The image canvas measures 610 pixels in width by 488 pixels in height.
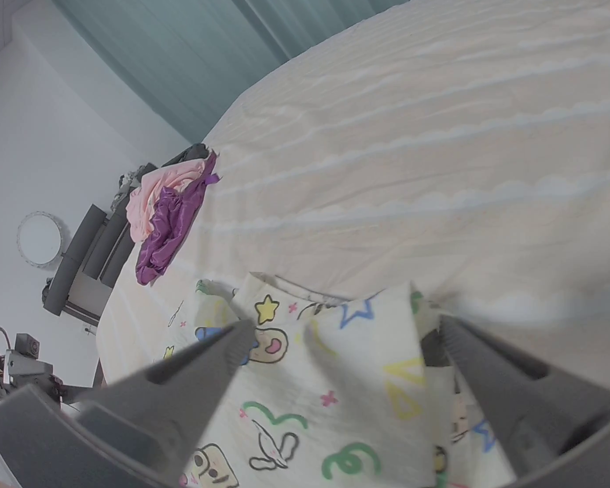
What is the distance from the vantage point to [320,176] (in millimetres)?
246

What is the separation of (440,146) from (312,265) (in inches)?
5.89

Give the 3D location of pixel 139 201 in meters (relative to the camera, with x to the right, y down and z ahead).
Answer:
(-0.483, -0.105, 0.589)

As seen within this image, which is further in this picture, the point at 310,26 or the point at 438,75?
the point at 310,26

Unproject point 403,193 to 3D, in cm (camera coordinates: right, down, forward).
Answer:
(7.7, -3.9, 16.5)

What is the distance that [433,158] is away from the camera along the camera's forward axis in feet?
0.525

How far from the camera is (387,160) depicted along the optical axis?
19.1 centimetres

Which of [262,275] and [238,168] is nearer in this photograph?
[262,275]

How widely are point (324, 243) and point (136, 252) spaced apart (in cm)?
80.1

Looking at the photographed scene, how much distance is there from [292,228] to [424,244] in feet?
0.437

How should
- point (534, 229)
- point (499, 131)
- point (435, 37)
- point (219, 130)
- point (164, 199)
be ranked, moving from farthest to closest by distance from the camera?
point (219, 130) > point (164, 199) > point (435, 37) > point (499, 131) > point (534, 229)

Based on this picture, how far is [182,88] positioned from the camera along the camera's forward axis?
1597 millimetres

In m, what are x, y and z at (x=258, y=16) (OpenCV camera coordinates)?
(-0.341, -1.322, 0.953)

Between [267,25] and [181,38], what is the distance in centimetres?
73.4

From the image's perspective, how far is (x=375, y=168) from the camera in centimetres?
19.7

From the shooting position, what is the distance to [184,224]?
0.439m

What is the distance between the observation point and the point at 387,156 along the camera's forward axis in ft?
0.637

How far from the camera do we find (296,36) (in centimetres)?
102.9

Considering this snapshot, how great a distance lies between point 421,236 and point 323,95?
1.196ft

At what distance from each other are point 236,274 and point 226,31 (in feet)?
5.498

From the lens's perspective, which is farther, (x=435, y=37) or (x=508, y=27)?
(x=435, y=37)

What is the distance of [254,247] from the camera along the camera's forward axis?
259 mm

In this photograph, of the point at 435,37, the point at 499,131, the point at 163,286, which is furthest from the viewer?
the point at 163,286
